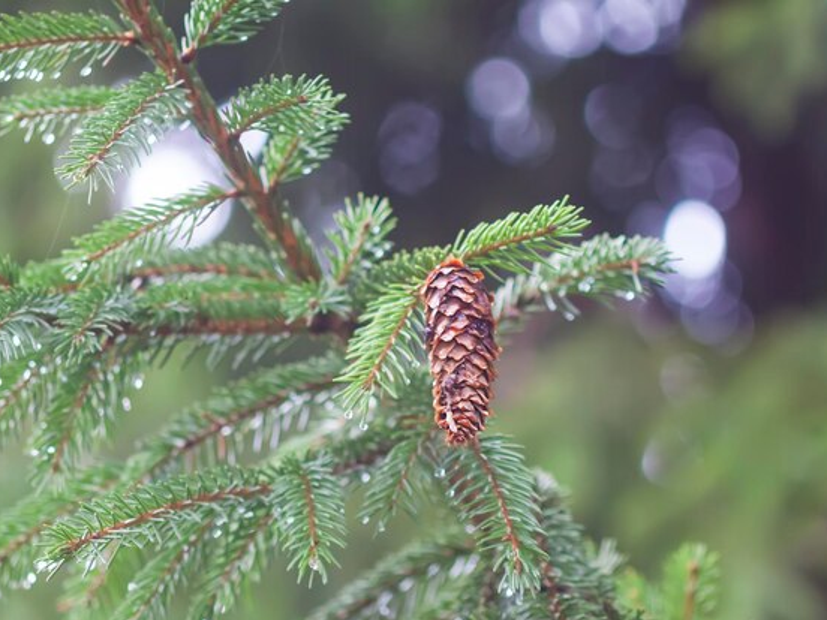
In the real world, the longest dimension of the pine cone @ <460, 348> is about 7.8 centimetres.
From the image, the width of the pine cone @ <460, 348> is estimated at 3.0 centimetres.
